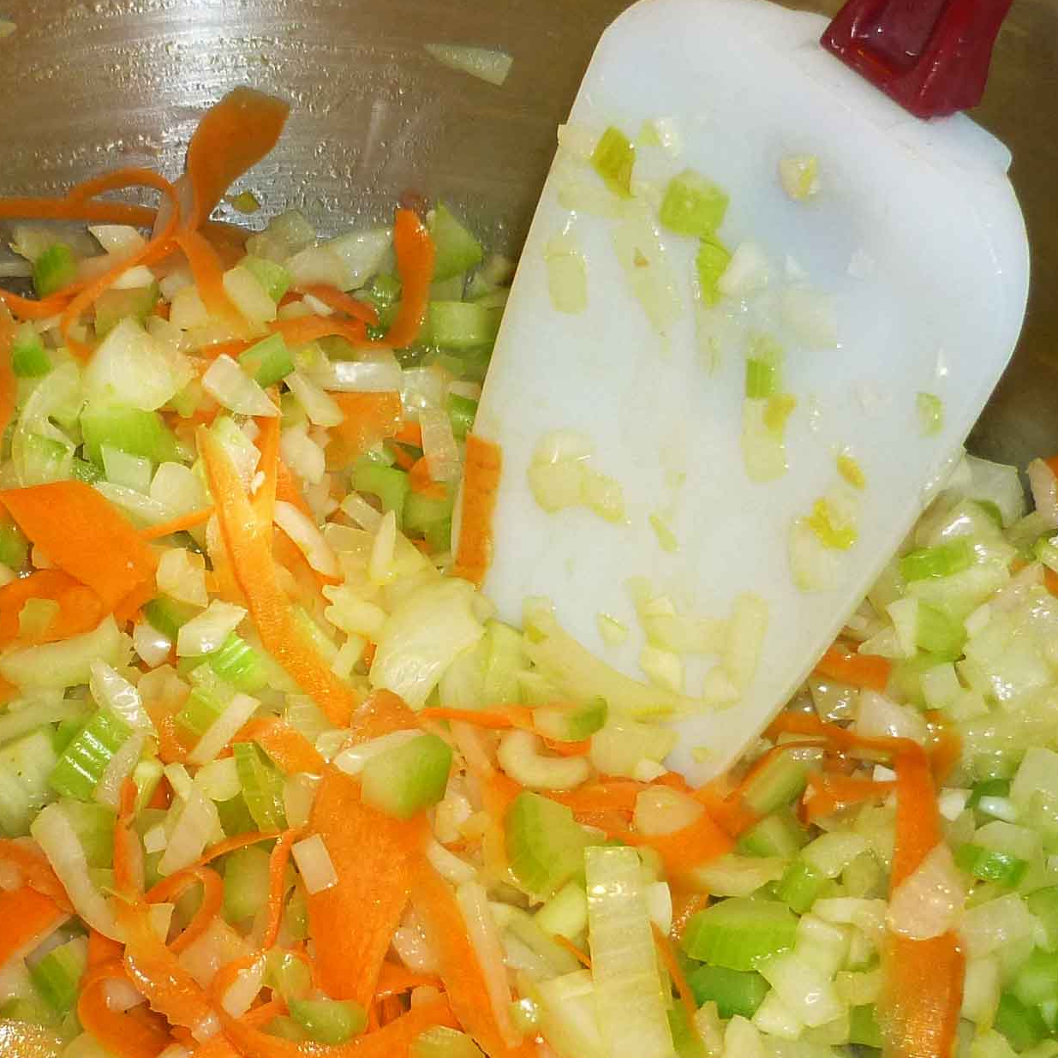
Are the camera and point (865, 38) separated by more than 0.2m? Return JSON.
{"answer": true}
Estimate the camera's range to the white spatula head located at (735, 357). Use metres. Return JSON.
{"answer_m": 0.382}
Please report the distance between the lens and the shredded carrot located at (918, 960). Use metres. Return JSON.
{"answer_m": 0.359}
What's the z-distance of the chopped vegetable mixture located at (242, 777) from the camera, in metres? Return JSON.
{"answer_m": 0.375}
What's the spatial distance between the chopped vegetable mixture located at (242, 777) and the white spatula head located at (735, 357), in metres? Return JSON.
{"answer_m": 0.083}
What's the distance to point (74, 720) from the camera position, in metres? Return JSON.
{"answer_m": 0.387}
